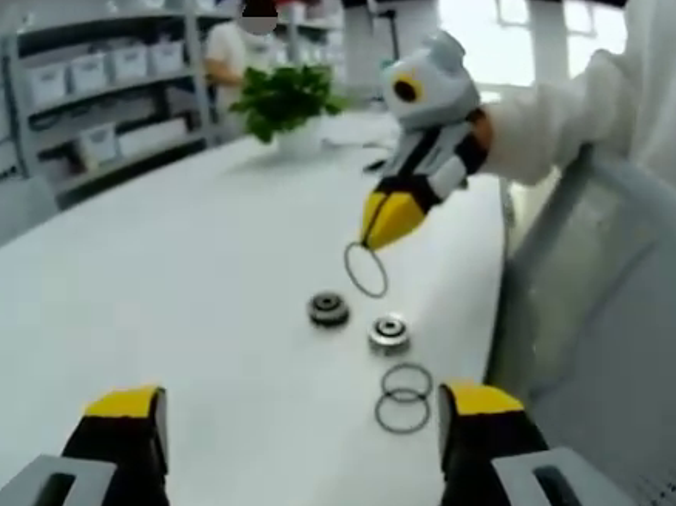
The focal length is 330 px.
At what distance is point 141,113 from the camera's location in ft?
7.643

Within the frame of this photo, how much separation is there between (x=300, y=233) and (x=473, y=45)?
5112mm

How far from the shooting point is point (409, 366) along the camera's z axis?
0.282 metres

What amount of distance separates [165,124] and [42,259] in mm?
2259

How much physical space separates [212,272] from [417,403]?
328 mm

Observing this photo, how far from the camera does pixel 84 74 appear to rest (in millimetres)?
1393

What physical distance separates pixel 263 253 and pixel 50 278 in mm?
432

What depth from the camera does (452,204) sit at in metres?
0.590

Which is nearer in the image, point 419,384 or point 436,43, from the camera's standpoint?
point 436,43

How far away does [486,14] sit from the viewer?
3.628m

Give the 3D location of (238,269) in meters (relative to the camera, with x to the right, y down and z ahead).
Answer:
(-0.140, 0.024, 0.446)

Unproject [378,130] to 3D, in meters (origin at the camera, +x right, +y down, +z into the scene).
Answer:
(0.183, -0.514, 1.313)

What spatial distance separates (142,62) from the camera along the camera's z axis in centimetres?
171.8

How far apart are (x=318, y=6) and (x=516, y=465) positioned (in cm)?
476.3

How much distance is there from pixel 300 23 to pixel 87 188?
2.898m

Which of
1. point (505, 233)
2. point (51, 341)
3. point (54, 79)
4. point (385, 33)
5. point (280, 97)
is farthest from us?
point (385, 33)

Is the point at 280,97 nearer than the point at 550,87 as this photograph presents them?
No

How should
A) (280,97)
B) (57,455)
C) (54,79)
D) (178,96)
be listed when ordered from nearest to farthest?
(57,455) → (280,97) → (54,79) → (178,96)

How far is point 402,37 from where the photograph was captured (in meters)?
4.401

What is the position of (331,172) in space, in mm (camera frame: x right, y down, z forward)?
(-16, -209, 829)

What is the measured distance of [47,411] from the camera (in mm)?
208

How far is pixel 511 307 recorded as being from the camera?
14.28 inches

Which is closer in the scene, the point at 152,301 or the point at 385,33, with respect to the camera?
the point at 152,301
